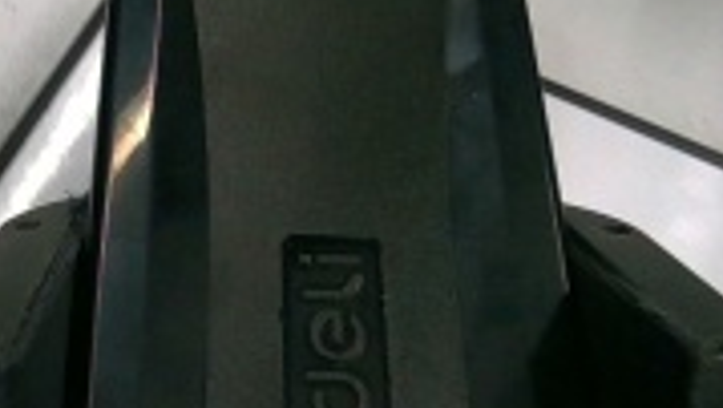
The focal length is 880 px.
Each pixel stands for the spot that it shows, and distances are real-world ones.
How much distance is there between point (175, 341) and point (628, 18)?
0.166m

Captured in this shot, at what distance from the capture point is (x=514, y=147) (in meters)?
0.088

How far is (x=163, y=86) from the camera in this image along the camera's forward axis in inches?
3.29

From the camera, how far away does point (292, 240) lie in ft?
0.259

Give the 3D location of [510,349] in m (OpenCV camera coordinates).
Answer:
(0.013, 0.013, 0.079)

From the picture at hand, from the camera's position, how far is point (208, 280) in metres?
0.076

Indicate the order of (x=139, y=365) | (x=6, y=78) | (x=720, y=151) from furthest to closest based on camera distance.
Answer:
1. (x=720, y=151)
2. (x=6, y=78)
3. (x=139, y=365)

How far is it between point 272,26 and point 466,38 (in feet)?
0.066

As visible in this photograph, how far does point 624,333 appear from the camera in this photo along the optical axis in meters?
0.076

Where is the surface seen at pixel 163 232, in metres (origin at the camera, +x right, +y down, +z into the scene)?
(-0.018, 0.003, 0.077)

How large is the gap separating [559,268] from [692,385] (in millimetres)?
19

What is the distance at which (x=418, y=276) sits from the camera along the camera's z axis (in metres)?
0.080

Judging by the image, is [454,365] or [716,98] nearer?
[454,365]

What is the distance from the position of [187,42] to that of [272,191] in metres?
0.018

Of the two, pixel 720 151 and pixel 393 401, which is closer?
pixel 393 401

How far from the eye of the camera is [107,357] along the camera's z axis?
0.072m

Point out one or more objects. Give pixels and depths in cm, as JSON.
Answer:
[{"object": "board", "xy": [712, 228], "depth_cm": 18.2}, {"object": "eraser", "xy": [317, 228], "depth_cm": 8.0}]

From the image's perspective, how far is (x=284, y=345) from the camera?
7.5 cm
